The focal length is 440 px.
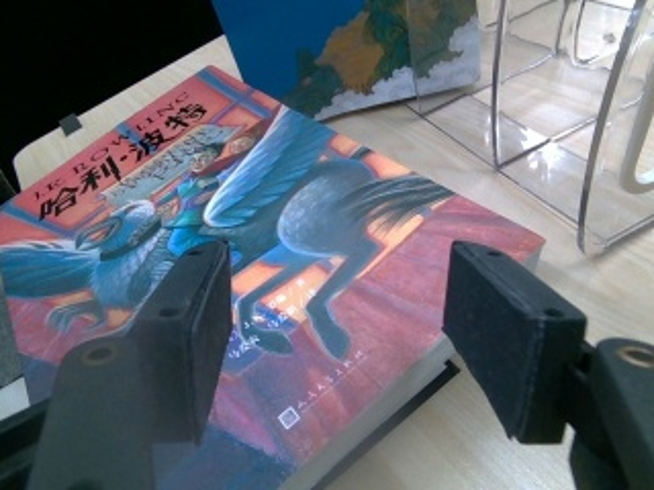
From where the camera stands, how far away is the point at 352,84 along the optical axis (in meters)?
0.336

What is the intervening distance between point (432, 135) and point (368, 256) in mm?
183

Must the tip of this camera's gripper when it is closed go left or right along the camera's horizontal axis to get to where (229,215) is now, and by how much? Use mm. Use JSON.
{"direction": "left", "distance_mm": 45}

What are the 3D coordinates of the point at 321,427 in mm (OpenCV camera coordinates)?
(-2, 52, 125)

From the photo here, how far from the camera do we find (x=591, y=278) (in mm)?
216

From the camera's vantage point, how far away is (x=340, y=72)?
328mm

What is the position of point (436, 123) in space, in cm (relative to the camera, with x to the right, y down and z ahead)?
(7.7, -8.7, 32.2)

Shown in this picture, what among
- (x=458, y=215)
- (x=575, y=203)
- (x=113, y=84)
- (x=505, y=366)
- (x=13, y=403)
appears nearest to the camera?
(x=505, y=366)

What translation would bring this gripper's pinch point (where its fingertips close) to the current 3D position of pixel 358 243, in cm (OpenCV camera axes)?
(1.0, -0.9, 5.3)

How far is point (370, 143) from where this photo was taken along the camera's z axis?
1.066 ft

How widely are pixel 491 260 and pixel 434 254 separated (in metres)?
0.064

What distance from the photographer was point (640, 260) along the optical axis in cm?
21.7

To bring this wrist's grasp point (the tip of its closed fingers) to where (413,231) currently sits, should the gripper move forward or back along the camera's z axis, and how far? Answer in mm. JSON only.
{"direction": "forward", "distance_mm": 50}

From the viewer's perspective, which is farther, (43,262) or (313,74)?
(313,74)

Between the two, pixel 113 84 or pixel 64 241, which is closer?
pixel 64 241

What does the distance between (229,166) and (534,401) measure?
0.180 metres

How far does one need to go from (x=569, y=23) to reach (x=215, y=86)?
0.291m

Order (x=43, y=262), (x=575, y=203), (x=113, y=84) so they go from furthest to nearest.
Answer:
(x=113, y=84)
(x=575, y=203)
(x=43, y=262)

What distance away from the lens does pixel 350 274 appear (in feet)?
0.517

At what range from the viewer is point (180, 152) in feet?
0.790

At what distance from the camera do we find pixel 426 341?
0.135m

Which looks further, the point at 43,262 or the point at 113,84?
the point at 113,84

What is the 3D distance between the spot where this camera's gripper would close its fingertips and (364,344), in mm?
36

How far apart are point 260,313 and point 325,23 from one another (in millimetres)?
231

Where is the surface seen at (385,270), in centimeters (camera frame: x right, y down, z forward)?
(2.0, 0.9, 15.5)

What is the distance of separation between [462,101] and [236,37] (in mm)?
170

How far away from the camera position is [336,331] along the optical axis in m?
0.144
